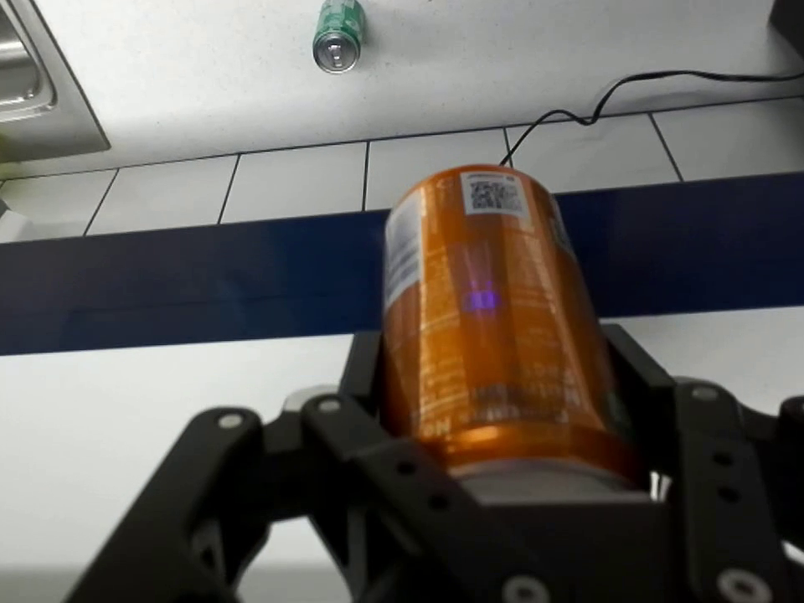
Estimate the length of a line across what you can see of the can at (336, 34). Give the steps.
True size ~ 5.5 cm
Opposite edges: (315, 31), (361, 39)
Apparent size = sqrt((361 - 315)**2 + (39 - 31)**2) = 47 px
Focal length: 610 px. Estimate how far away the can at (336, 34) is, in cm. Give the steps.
Distance from the camera = focal length * true size / apparent size = 610 * 5.5 / 47 = 71.4 cm
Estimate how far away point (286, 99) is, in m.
0.881
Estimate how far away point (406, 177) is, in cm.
87.1
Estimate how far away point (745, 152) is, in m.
0.818
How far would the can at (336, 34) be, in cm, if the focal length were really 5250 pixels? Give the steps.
Distance from the camera = focal length * true size / apparent size = 5250 * 5.5 / 47 = 614.4 cm
